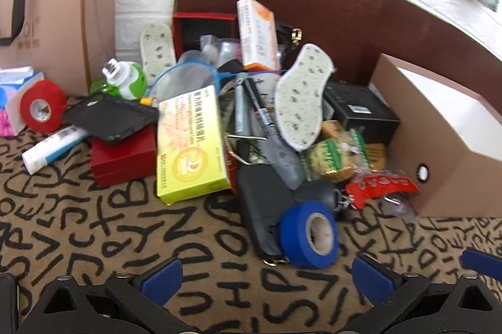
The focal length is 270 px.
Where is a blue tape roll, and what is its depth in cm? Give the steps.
Pixel: (309, 235)
Endpoints: (305, 202), (312, 268)
Size in pixels = sqrt((312 - 305)^2 + (268 - 202)^2) = 66 px
Actual size ≈ 5.4 cm
Distance from the camera = focal length * actual size / size in pixels = 270 * 5.4 / 66 = 22.1 cm
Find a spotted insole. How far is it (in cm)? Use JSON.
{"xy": [298, 91], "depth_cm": 33.6}
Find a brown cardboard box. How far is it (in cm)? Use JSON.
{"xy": [484, 172], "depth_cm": 25.8}
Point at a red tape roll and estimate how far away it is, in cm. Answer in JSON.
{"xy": [42, 104], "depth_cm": 25.5}
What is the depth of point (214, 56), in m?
0.351
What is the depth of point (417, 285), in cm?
8.4
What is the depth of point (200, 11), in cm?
37.4
